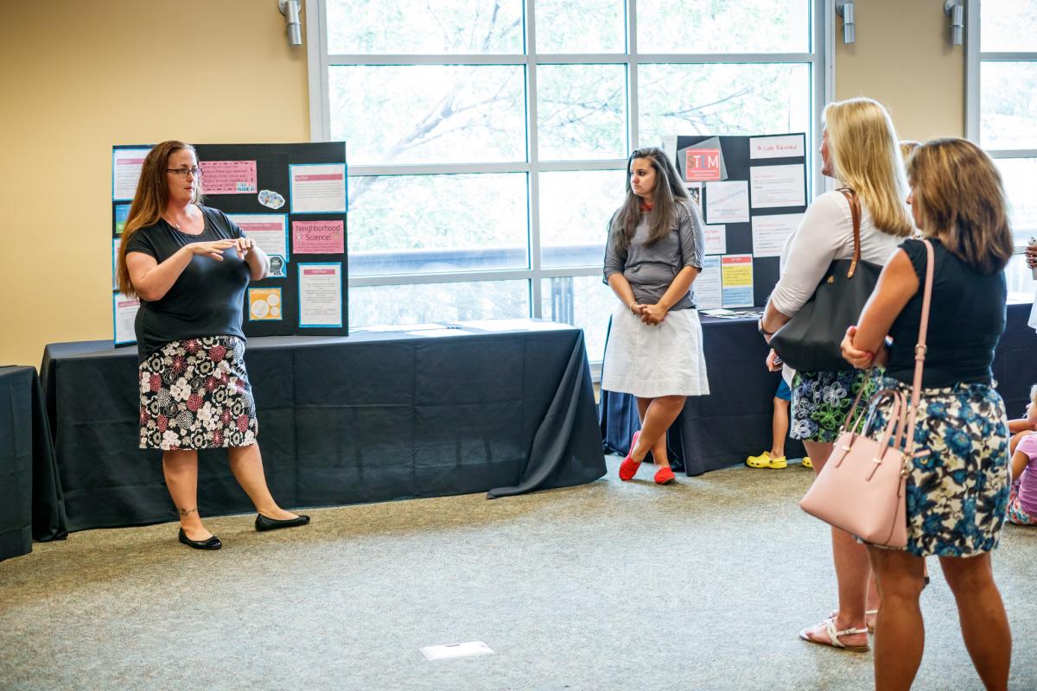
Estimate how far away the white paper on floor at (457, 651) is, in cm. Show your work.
Edges: (422, 654), (490, 647)
Real size ≈ 18.3 cm
Size in pixels = √((490 − 422)² + (654 − 647)²) = 68 px
Focal length ≈ 1060 px
Depth = focal length × real size ÷ size in pixels = 1060 × 18.3 ÷ 68 = 285.3 cm
